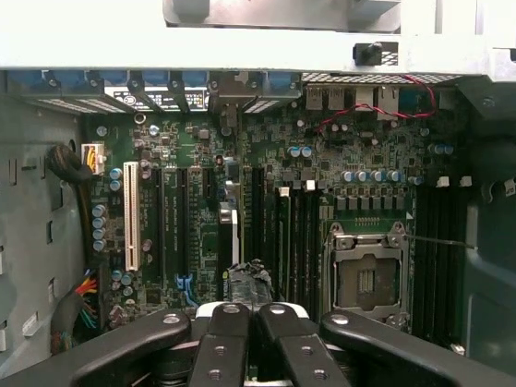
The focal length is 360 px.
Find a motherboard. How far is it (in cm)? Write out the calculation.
Location: (303, 190)
Endpoints: (92, 208), (415, 205)
Apparent size = √((415 − 92)² + (208 − 205)²) = 323 px
Physical size ≈ 27.2 cm
Depth = focal length × physical size ÷ apparent size = 360 × 27.2 ÷ 323 = 30.3 cm
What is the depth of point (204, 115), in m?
0.297
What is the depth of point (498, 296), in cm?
28.7
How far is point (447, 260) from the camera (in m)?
0.317
